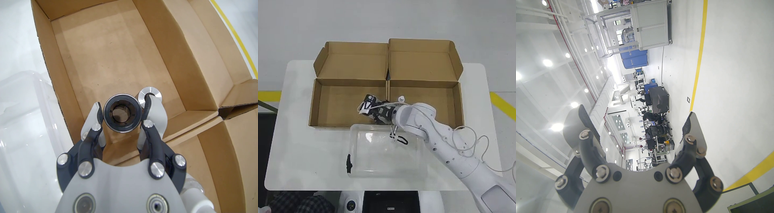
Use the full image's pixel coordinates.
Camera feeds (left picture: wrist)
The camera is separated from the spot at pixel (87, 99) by 19.2 cm.
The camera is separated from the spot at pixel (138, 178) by 5.3 cm.
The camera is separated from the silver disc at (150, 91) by 14.9 cm.
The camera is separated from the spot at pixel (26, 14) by 21.2 cm.
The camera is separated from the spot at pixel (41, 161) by 18.0 cm.
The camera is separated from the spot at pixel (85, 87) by 19.4 cm.
